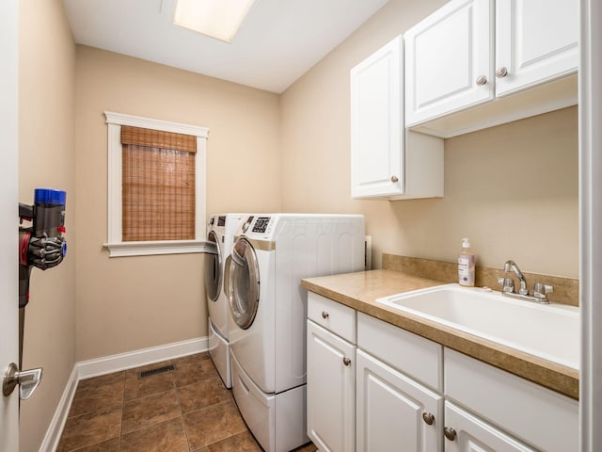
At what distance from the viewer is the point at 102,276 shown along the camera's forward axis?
93.2 inches

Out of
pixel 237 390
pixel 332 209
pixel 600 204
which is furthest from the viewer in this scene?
pixel 332 209

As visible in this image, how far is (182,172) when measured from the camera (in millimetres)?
2658

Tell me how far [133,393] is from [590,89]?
2726 mm

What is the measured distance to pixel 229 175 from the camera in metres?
2.90

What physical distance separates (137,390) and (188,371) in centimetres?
38

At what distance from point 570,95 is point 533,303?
30.5 inches

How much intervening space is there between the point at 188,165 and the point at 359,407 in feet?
7.77

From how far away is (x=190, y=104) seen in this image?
2.70 m

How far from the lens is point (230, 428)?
1.76m

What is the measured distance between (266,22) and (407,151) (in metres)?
1.45

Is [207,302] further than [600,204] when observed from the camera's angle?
Yes

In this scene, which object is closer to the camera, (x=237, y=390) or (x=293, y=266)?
(x=293, y=266)

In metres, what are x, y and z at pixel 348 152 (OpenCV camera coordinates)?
(0.37, -0.57, 2.23)

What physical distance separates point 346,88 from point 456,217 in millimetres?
1332

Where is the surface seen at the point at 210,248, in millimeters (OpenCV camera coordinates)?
(-783, 191, 2504)

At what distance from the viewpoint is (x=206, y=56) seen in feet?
8.10

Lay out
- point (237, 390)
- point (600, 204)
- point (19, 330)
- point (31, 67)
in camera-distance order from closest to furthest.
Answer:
1. point (600, 204)
2. point (19, 330)
3. point (31, 67)
4. point (237, 390)

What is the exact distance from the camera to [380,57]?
4.93 ft

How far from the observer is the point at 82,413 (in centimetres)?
187

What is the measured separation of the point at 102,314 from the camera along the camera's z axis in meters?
2.37

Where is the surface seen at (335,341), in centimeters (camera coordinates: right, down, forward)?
(16, 53, 133)
